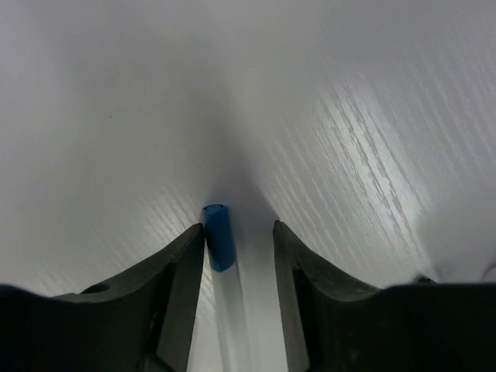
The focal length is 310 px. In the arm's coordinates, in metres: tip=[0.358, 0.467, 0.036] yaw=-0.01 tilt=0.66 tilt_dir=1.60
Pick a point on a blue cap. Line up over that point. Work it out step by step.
Blue cap: pixel (218, 236)
Going straight down, the gripper lands at: (238, 227)
Offset right in the picture ≈ -0.008 m
Offset up in the picture ≈ -0.001 m
Picture right, in the arm's axes = (cos(yaw), sin(yaw)) = (cos(-0.01), sin(-0.01)) = (1.000, -0.010)
Picture up, in the arm's axes = (-sin(yaw), cos(yaw)) = (0.010, 1.000)
Move = offset right × picture right + offset up × picture up = -0.008 × (1.000, -0.010) + (-0.001) × (0.010, 1.000) = (-0.008, -0.001) m
Goal = tip + move = (0.358, 0.467) + (-0.008, -0.001) = (0.350, 0.466) m
Distance to move = √((-0.008)² + (-0.001)²) = 0.008 m
Lined up already (within 0.02 m)? 0.008 < 0.02, so yes
